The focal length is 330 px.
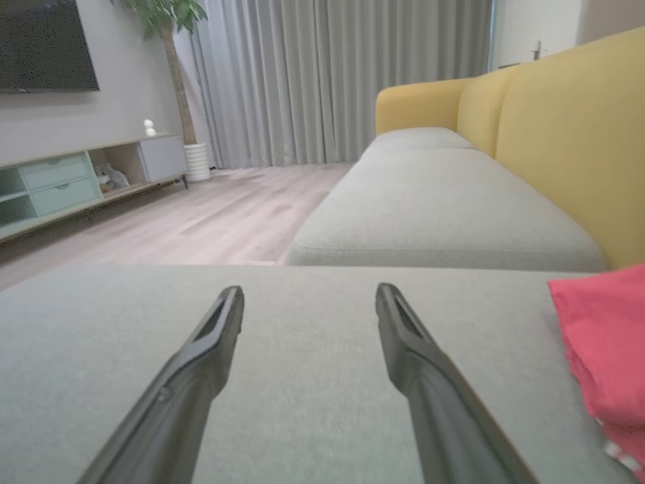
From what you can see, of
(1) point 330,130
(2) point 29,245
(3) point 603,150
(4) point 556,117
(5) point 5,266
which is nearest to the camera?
(3) point 603,150

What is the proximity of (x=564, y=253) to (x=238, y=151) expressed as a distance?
12.248 feet

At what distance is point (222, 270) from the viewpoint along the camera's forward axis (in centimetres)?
46.3

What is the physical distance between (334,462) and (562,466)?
124mm

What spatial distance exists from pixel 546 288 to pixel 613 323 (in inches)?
5.05

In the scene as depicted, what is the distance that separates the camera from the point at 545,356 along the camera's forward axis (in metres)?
0.25

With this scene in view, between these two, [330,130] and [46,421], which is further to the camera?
[330,130]

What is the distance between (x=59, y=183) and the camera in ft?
6.14

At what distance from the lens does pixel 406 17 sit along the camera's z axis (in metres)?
3.07

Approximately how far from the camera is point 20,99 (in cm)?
193.4

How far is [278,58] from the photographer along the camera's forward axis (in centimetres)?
343.1

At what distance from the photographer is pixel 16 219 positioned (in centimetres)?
178.8

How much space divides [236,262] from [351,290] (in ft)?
3.59

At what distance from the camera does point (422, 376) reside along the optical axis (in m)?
0.08

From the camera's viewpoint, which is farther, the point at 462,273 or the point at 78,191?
the point at 78,191

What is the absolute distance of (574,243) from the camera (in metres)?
0.55

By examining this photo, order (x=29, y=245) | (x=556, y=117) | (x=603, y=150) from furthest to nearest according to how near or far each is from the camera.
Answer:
(x=29, y=245), (x=556, y=117), (x=603, y=150)

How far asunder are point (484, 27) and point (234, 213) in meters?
2.68

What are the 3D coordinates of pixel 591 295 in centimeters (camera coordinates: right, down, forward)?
(20.0, 4.0, 24.9)

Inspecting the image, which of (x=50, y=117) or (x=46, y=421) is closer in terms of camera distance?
(x=46, y=421)

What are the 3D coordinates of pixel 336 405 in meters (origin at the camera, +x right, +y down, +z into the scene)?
(0.009, 0.110, 0.217)

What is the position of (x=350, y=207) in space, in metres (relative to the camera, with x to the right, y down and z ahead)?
(0.061, -0.075, 0.742)

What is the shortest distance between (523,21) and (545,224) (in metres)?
2.15
